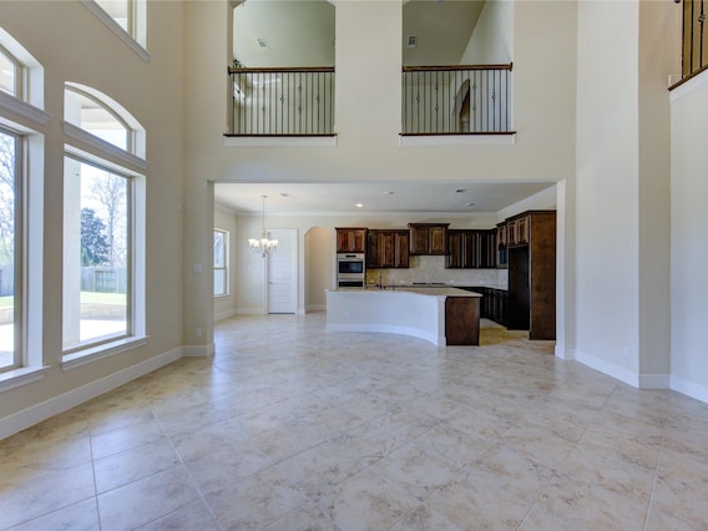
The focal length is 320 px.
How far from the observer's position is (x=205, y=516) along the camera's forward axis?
1.56 metres

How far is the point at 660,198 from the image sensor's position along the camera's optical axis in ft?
10.4

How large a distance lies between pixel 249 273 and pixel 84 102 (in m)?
5.86

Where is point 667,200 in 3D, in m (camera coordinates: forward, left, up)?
(3.16, -3.18, 0.66)

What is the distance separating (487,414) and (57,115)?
14.3ft

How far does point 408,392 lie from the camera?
10.3 ft

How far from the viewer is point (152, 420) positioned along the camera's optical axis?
8.42 ft

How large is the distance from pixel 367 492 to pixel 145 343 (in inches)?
126

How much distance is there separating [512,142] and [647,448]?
357cm

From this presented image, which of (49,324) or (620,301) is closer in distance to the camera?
(49,324)

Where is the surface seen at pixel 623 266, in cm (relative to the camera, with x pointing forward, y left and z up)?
(340, -294, -1)

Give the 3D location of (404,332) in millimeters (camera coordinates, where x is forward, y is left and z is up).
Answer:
(5930, -952, -1246)

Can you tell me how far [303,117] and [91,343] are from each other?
5582 millimetres

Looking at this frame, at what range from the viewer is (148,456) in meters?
2.06

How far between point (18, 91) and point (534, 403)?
499cm

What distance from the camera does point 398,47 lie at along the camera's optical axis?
4.35 meters

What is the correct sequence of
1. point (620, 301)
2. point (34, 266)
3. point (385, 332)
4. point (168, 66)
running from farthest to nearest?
1. point (385, 332)
2. point (168, 66)
3. point (620, 301)
4. point (34, 266)

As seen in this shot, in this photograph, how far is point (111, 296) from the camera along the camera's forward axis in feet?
11.5

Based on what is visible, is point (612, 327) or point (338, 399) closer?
point (338, 399)

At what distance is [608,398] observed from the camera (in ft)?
9.77

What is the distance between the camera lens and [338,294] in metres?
6.34

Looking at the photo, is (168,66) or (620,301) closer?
(620,301)

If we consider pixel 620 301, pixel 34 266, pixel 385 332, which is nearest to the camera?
pixel 34 266
